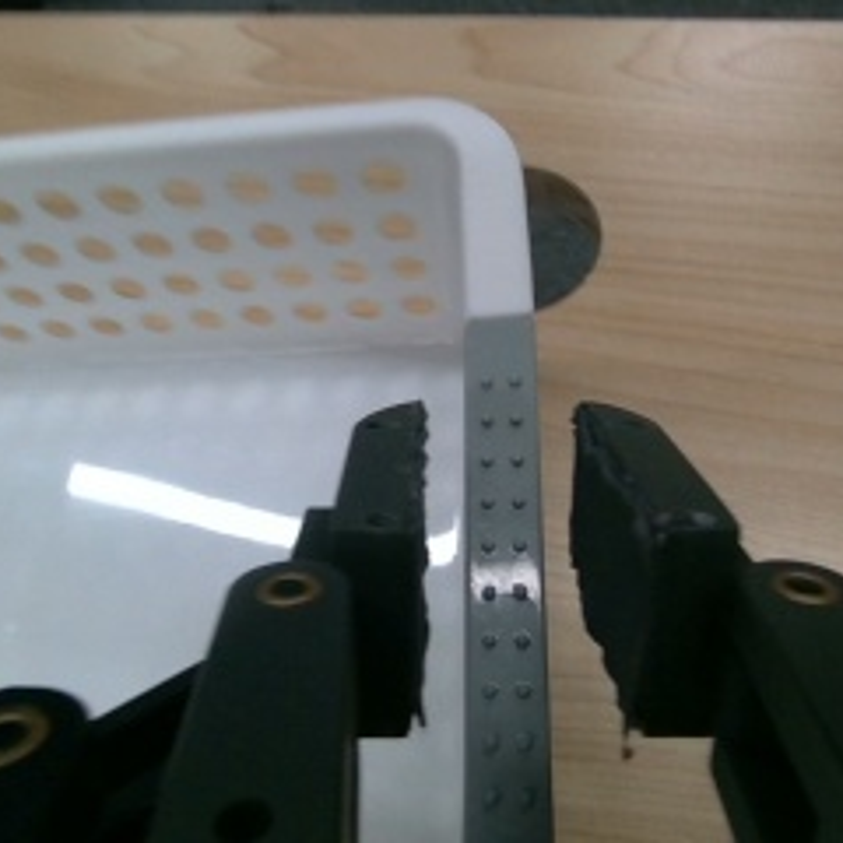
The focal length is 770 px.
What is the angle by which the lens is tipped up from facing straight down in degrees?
24°
